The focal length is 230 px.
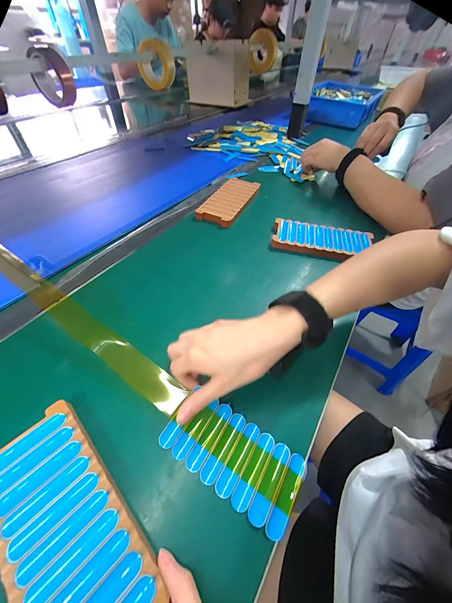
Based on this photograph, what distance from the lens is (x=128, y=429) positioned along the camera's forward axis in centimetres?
21.9

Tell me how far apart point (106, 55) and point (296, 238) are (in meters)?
1.40

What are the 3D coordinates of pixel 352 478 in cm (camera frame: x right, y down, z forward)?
(19.4, 27.2, 35.8)

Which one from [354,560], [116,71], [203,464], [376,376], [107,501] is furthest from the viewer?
[116,71]

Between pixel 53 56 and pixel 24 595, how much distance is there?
2.832 feet

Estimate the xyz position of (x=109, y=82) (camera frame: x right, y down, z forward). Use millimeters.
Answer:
(-562, -1059, 1125)

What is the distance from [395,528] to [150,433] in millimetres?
320

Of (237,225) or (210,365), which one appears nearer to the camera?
(210,365)

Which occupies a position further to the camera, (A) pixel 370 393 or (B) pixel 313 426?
(A) pixel 370 393

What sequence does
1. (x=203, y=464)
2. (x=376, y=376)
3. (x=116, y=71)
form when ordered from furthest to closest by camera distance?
(x=116, y=71) → (x=376, y=376) → (x=203, y=464)

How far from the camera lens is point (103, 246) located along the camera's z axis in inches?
15.82

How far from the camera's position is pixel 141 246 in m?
0.40

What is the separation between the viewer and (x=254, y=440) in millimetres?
220

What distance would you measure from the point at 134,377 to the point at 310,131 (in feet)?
3.13

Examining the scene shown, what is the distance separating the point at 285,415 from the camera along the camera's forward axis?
23.2 cm

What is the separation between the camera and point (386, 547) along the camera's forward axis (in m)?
0.27

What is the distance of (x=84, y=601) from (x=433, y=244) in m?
0.40

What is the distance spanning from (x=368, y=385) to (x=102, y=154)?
51.07 inches

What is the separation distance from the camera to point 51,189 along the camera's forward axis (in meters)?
0.54

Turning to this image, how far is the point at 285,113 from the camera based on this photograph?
89.7 cm

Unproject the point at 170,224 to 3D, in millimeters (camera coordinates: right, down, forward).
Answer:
(-109, -151, 453)

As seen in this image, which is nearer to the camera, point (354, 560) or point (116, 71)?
point (354, 560)

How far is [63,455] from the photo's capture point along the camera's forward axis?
0.642ft
